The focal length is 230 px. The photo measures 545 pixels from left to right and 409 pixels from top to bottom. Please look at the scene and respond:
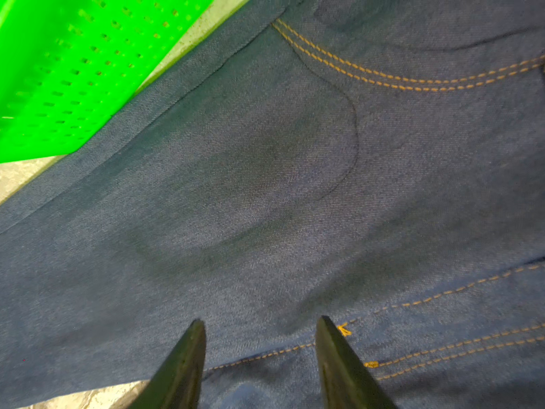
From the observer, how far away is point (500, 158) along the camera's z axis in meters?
0.126

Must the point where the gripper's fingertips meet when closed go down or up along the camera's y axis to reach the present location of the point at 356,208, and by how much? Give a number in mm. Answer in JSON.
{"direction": "up", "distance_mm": 47}

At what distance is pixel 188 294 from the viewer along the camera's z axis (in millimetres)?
170

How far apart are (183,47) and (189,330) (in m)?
0.159

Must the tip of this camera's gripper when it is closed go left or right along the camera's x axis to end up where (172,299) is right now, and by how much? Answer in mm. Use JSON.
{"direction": "left", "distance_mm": 71}

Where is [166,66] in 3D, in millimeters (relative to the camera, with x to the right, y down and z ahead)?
(-74, -89, 152)

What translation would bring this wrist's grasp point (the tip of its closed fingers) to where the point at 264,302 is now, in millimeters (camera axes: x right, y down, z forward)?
(1, 15, 66)

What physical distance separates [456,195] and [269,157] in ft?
0.350

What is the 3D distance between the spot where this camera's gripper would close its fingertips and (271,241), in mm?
65

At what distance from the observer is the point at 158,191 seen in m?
0.164

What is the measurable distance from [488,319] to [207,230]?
0.562 feet

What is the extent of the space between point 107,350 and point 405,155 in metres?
0.268

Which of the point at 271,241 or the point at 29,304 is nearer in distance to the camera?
the point at 271,241

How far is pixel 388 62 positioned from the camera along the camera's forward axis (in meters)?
0.130

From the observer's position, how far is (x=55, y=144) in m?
0.133

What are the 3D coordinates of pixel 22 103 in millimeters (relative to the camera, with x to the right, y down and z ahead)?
(-109, -41, 92)

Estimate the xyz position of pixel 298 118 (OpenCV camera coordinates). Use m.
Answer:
(0.016, -0.050, 0.142)

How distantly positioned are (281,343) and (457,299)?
4.25 inches

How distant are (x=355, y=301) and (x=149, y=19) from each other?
186 mm

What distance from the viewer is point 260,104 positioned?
14.5cm

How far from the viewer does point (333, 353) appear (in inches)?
2.96

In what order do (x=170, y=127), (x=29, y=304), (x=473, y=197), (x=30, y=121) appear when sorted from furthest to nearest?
(x=29, y=304) > (x=170, y=127) > (x=473, y=197) > (x=30, y=121)

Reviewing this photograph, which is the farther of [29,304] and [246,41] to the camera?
[29,304]

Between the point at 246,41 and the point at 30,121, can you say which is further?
the point at 246,41

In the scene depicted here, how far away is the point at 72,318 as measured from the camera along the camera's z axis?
0.193 meters

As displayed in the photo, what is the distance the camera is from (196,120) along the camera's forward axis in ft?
0.503

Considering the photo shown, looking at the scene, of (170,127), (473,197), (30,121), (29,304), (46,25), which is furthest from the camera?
(29,304)
